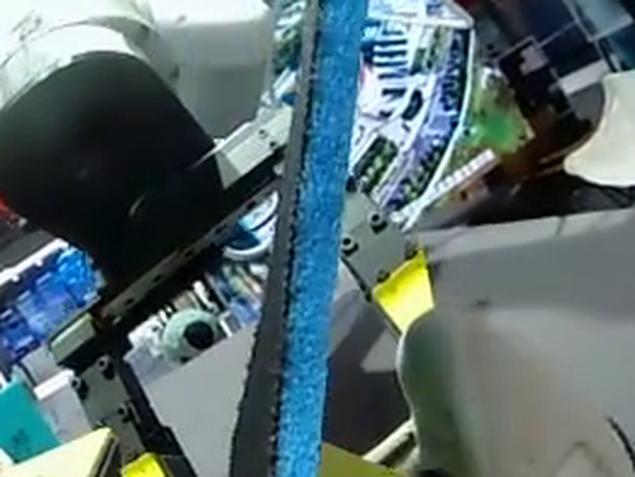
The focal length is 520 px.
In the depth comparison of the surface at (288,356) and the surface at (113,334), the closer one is the surface at (288,356).
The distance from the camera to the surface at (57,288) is 581.4 cm.
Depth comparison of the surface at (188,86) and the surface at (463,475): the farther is the surface at (188,86).
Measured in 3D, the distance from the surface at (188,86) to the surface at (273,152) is 16.5 cm.
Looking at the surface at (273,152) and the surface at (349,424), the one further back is the surface at (349,424).
